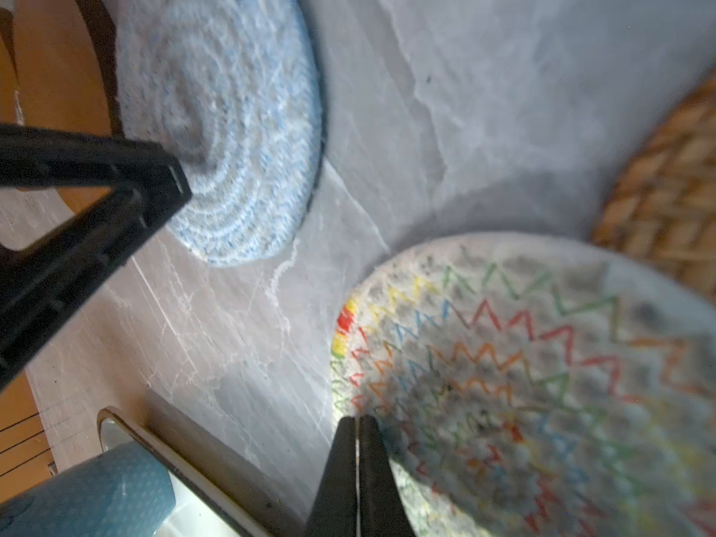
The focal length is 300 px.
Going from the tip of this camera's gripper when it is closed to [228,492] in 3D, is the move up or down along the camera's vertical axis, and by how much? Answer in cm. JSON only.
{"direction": "down", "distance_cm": 7.2}

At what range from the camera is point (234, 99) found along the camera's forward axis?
0.312ft

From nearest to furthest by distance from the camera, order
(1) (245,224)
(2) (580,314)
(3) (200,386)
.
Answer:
(2) (580,314)
(1) (245,224)
(3) (200,386)

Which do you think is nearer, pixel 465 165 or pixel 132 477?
pixel 465 165

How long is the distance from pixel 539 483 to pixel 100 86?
0.200 meters

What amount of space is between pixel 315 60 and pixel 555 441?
104 millimetres

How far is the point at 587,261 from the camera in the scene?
0.051 metres

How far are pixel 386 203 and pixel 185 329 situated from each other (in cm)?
13.5

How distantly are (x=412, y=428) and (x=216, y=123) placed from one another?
0.360ft

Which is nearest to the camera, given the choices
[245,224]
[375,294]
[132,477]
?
[375,294]

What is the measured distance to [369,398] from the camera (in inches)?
3.68

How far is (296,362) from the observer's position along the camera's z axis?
0.392 feet

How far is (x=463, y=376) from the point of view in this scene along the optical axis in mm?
72

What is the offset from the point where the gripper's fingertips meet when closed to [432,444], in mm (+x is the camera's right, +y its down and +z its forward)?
(20, -3, -13)

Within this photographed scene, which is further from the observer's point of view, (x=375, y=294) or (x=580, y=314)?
(x=375, y=294)

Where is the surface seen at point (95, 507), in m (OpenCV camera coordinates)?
(-0.152, 0.130, 0.181)

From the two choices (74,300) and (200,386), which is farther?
(200,386)

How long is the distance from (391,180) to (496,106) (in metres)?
0.028

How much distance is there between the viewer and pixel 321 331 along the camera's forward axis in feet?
0.353

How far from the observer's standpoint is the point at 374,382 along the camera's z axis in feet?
0.297

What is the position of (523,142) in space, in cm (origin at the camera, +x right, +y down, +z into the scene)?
(3.4, -2.4, 6.1)

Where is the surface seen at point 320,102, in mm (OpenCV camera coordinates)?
(-10, -44, 84)

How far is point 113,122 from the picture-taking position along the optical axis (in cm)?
13.2

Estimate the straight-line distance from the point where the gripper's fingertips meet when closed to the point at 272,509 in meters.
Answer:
0.099

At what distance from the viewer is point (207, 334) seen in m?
0.151

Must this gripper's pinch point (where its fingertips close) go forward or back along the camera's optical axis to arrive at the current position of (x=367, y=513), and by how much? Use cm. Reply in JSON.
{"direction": "back", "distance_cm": 3.3}

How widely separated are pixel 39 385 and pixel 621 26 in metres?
0.648
